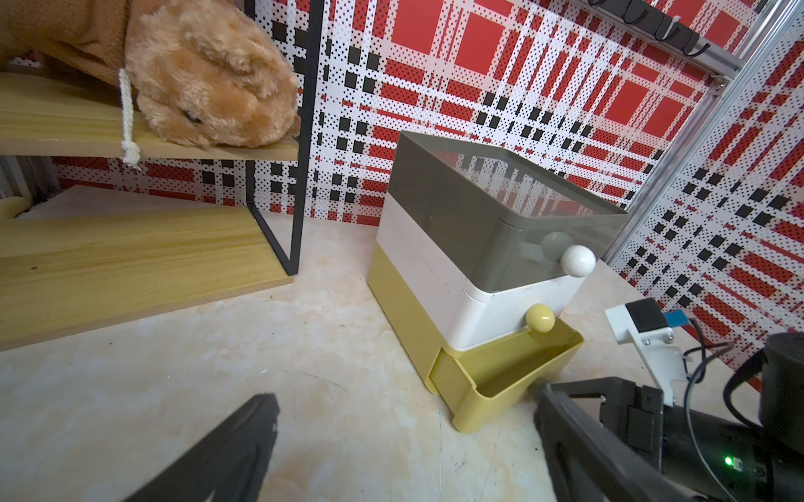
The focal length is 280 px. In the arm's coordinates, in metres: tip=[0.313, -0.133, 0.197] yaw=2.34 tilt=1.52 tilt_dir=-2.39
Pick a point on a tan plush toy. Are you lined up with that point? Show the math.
Tan plush toy: at (213, 77)
Where the gripper would land if it went straight down: below the picture
Offset right in the picture ≈ -0.158 m
Offset up in the picture ≈ 0.177 m
Picture right, in the arm's axes = (cos(yaw), sin(yaw)) = (cos(2.34), sin(2.34)) = (-0.696, 0.718)
Picture up, in the arm's axes = (-sin(yaw), cos(yaw)) = (-0.718, -0.696)
Move = offset right × picture right + offset up × picture up = -0.158 × (-0.696, 0.718) + 0.177 × (-0.718, -0.696) = (-0.017, -0.237) m
Target = tip + move = (0.313, -0.133) + (-0.017, -0.237) = (0.296, -0.370) m
Distance to move = √((-0.017)² + (-0.237)²) = 0.238 m
Lined up (within 0.02 m)? 0.238 ≥ 0.02, so no
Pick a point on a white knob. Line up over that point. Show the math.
White knob: at (579, 260)
Where the gripper would land if it went straight down: below the picture
Offset right in the picture ≈ 0.162 m
Offset up in the picture ≈ 0.159 m
Picture right, in the arm's axes = (cos(yaw), sin(yaw)) = (cos(2.34), sin(2.34)) = (-0.696, 0.718)
Picture up, in the arm's axes = (-sin(yaw), cos(yaw)) = (-0.718, -0.696)
Move = offset right × picture right + offset up × picture up = 0.162 × (-0.696, 0.718) + 0.159 × (-0.718, -0.696) = (-0.227, 0.006) m
Target = tip + move = (0.313, -0.133) + (-0.227, 0.006) = (0.086, -0.127) m
Distance to move = √((-0.227)² + 0.006²) = 0.227 m
Already lined up (within 0.02 m)? 0.227 ≥ 0.02, so no
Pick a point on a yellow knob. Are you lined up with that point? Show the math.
Yellow knob: at (540, 318)
Where the gripper would land if it went straight down: below the picture
Offset right in the picture ≈ 0.163 m
Offset up in the picture ≈ 0.162 m
Picture right, in the arm's axes = (cos(yaw), sin(yaw)) = (cos(2.34), sin(2.34)) = (-0.696, 0.718)
Picture up, in the arm's axes = (-sin(yaw), cos(yaw)) = (-0.718, -0.696)
Move = offset right × picture right + offset up × picture up = 0.163 × (-0.696, 0.718) + 0.162 × (-0.718, -0.696) = (-0.230, 0.004) m
Target = tip + move = (0.313, -0.133) + (-0.230, 0.004) = (0.083, -0.129) m
Distance to move = √((-0.230)² + 0.004²) = 0.230 m
Lined up (within 0.02 m)? 0.230 ≥ 0.02, so no
